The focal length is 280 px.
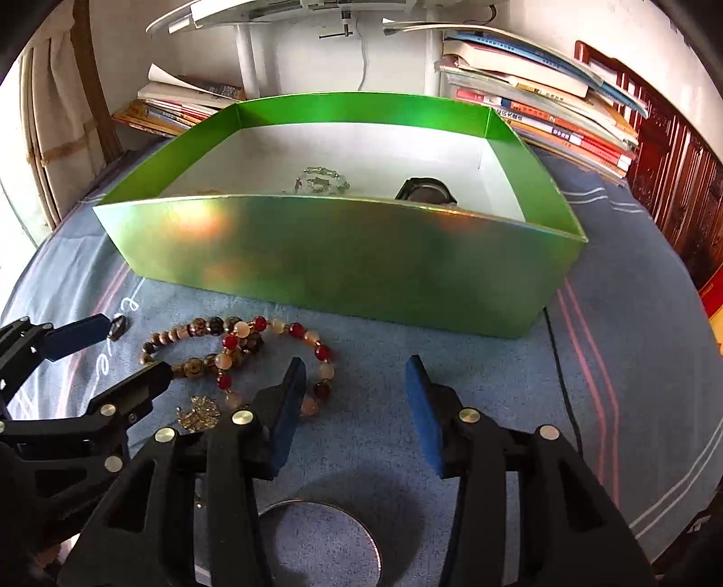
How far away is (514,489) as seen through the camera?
0.087 metres

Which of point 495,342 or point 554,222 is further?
point 495,342

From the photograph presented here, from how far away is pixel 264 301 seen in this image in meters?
0.158

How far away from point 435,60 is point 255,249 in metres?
0.466

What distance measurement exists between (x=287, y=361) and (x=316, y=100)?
243mm

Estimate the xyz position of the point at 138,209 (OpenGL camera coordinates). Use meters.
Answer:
(-0.118, 0.045, -0.110)

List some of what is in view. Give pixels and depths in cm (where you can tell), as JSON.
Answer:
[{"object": "dark watch", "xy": [427, 190], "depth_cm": 17.1}, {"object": "clear bracelet", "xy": [319, 181]}]

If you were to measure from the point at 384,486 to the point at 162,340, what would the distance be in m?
0.144

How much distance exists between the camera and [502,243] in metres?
0.088

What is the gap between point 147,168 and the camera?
0.513ft

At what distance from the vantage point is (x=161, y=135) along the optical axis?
39.6cm

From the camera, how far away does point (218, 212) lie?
0.104 meters

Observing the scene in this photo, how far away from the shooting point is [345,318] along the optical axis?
14.9 cm

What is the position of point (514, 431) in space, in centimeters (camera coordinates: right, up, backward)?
(5.0, -4.4, -7.1)

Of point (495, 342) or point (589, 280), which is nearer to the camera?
point (495, 342)

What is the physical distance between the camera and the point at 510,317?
11.9 centimetres

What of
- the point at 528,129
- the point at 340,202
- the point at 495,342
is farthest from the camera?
the point at 528,129

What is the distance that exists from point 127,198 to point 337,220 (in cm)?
17.7
